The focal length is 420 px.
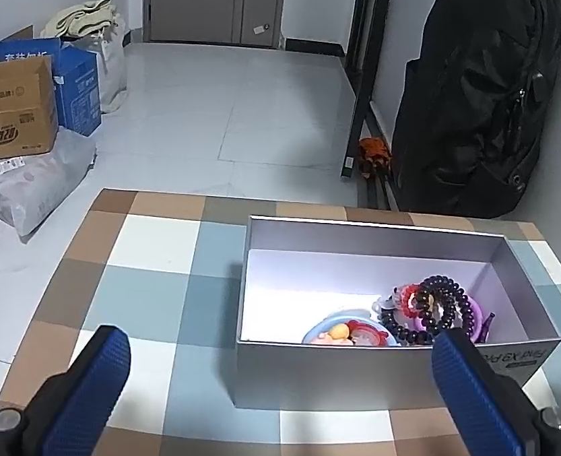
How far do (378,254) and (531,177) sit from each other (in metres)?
0.418

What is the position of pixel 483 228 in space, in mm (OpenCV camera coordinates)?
(200, 0, 375)

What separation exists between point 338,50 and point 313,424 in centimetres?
247.6

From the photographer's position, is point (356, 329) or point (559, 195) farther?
point (559, 195)

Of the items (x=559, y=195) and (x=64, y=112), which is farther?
(x=64, y=112)

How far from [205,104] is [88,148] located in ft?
2.019

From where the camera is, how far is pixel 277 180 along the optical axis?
1206 mm

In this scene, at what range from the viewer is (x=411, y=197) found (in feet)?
2.060

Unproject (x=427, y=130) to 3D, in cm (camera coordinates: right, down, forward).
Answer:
(21.2, -14.0, 56.1)

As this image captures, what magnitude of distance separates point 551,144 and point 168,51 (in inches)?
85.22

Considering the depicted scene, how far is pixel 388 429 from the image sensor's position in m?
0.209

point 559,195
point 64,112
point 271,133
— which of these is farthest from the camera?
point 271,133

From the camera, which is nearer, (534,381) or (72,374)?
(72,374)

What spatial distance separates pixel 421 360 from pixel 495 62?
40.2 cm

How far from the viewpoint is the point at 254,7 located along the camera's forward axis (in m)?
2.200

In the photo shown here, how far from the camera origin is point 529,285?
22.7 centimetres

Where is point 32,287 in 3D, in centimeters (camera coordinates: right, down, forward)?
(-53.1, 12.9, 77.0)

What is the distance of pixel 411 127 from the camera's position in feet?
2.075

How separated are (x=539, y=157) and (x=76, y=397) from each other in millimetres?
624

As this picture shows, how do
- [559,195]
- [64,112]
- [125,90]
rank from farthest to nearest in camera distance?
[125,90]
[64,112]
[559,195]

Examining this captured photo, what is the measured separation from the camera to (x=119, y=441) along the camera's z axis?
18.5 cm

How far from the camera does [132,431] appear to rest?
192mm

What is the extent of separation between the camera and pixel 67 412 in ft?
0.229
